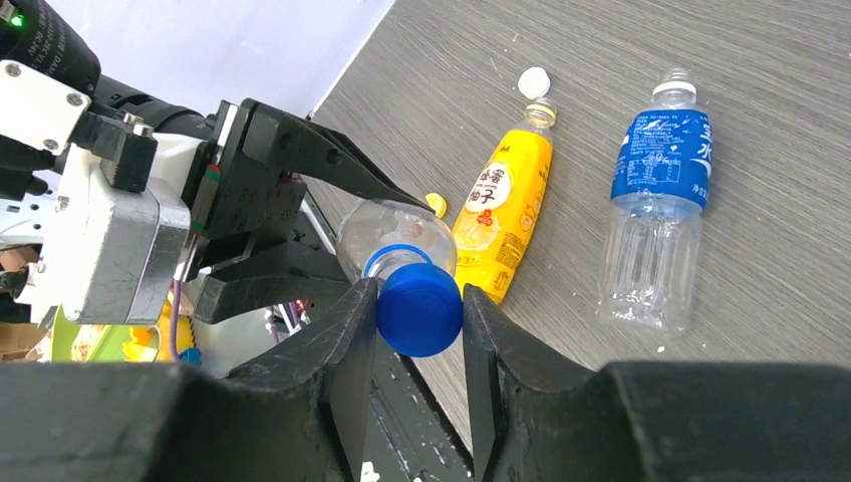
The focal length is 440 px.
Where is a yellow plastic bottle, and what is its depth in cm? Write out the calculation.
Pixel: (498, 218)
Edge pixels: (476, 183), (539, 208)
Apparent size = sqrt((539 - 476)**2 + (208 - 183)**2) = 68 px
Physical size ~ 6.3 cm
Distance = focal length * physical size / apparent size = 440 * 6.3 / 68 = 40.8 cm
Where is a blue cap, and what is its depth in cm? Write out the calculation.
Pixel: (420, 313)
Edge pixels: (419, 263), (419, 356)
Apparent size = 356 - 263 = 93 px
Physical size ~ 3.1 cm
Distance = focal length * physical size / apparent size = 440 * 3.1 / 93 = 14.7 cm
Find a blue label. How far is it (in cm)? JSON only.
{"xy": [663, 166], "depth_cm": 31.3}
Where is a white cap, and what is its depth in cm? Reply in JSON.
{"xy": [533, 84], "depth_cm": 45.0}
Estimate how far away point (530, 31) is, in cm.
48.9
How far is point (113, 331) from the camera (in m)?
0.755
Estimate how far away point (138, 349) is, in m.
0.701
